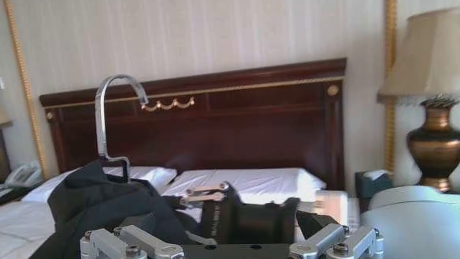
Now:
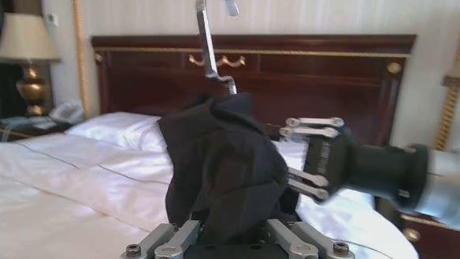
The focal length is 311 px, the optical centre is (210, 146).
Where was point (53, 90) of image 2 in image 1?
[8, 154]
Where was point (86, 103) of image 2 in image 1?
[43, 162]
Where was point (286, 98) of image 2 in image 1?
[240, 131]
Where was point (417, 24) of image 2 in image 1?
[345, 47]
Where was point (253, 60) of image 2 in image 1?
[202, 99]
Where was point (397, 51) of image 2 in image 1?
[333, 74]
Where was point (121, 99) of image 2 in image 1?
[79, 154]
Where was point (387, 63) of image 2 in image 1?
[327, 86]
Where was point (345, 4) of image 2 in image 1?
[278, 37]
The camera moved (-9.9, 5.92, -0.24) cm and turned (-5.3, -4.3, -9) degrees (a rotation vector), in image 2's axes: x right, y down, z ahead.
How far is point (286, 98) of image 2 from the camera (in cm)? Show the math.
Match in image 1: (240, 131)
Lens distortion: small
Corrected for the turn = (240, 131) rotated by (5.3, 4.3, 9) degrees = (268, 109)
Parallax in x = 268 - 286 = -18 px
Pixels from centre = 268 - 210 = 58 px
Depth = (focal length * move right - pixels from centre * move ahead) / parallax = (311 * (-9.9) - 58 * (-0.24)) / (-18) = (-3078.9 - (-13.92)) / (-18) = -3064.98 / (-18) = 170.3 cm
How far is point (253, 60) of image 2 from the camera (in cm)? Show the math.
Match in image 1: (202, 99)
Lens distortion: small
Corrected for the turn = (202, 99) rotated by (5.3, 4.3, 9) degrees = (235, 70)
Parallax in x = 235 - 253 = -18 px
Pixels from centre = 235 - 210 = 25 px
Depth = (focal length * move right - pixels from centre * move ahead) / parallax = (311 * (-9.9) - 25 * (-0.24)) / (-18) = (-3078.9 - (-6)) / (-18) = -3072.9 / (-18) = 170.7 cm
